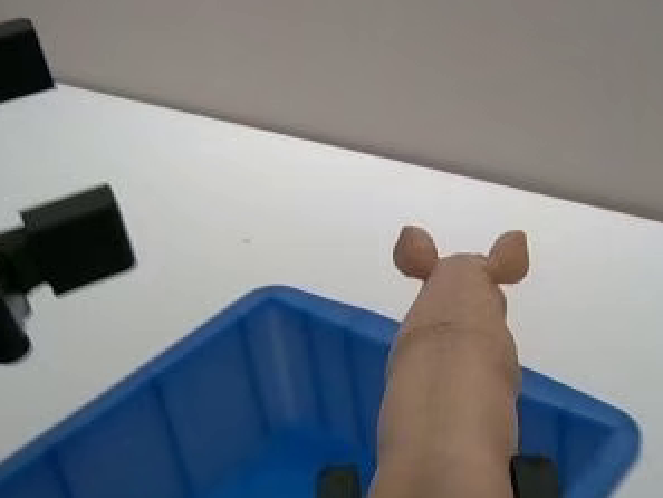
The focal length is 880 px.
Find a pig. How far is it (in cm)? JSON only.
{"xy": [449, 412], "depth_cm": 17.0}
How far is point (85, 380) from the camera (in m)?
0.464
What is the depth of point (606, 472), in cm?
28.0
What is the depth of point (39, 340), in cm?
49.7
